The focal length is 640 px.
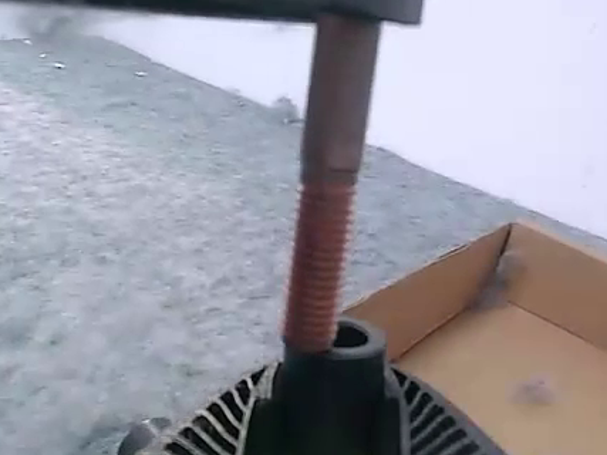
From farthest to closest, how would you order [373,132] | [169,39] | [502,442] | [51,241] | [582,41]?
[169,39] → [373,132] → [582,41] → [51,241] → [502,442]

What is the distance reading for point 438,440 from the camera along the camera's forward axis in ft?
0.311

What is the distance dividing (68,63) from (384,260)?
0.377 m

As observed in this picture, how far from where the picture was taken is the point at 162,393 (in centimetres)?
22.1

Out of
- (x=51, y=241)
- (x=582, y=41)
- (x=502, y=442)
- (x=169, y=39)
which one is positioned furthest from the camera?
(x=169, y=39)

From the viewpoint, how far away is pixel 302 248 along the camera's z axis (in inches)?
3.76

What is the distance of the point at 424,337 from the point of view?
26.6cm

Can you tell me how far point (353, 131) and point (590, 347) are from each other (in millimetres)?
235

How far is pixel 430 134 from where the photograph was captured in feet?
1.501

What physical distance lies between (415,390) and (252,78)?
1.538 ft

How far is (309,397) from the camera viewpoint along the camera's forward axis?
0.106 meters

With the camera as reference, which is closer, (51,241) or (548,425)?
(548,425)

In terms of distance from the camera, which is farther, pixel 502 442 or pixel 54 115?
pixel 54 115

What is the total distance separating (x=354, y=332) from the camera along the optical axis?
11.4 centimetres

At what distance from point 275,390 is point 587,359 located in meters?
0.204

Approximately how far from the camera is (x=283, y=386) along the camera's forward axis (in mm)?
110

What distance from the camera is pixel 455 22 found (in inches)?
16.64

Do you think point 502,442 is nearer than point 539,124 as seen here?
Yes

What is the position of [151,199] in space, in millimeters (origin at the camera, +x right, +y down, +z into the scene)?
(-81, -15, 355)

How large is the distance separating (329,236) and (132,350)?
0.543 feet

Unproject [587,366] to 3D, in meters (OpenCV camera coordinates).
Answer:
(0.122, 0.059, 0.263)

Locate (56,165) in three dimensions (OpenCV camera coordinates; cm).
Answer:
(-13.7, -3.4, 37.6)

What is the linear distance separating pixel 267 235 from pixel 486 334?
125 mm
